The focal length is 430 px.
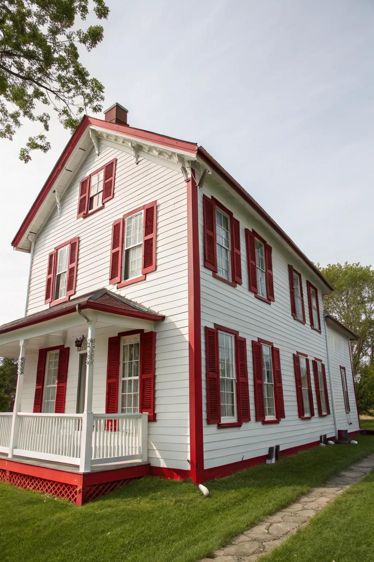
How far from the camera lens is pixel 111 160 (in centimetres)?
1184

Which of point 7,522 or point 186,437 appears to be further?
point 186,437

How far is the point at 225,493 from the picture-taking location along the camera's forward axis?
23.5 feet

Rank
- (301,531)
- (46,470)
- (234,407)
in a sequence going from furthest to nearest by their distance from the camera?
(234,407)
(46,470)
(301,531)

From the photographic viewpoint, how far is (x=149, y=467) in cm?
822

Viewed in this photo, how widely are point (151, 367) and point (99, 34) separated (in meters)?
7.06

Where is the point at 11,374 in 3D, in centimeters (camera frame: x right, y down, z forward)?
(-1178, 625, 2858)

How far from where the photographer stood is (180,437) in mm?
7887

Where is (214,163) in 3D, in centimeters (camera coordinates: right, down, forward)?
(59, -257, 932)

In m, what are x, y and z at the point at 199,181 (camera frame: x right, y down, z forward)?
(0.26, -2.15, 9.20)

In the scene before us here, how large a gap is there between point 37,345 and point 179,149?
256 inches

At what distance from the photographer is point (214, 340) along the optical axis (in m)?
8.87

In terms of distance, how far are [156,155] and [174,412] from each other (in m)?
5.90

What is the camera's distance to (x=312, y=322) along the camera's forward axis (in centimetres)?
1653

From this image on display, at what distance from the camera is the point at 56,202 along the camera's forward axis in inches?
543

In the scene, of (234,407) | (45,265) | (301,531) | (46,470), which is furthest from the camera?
(45,265)

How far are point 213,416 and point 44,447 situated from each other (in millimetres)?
3311

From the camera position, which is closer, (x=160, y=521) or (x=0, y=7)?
(x=160, y=521)

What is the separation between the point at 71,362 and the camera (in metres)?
11.1

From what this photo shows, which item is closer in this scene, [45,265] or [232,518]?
[232,518]

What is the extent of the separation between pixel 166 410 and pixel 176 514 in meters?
2.35

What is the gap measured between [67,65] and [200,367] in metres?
6.99

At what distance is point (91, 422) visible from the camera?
724cm
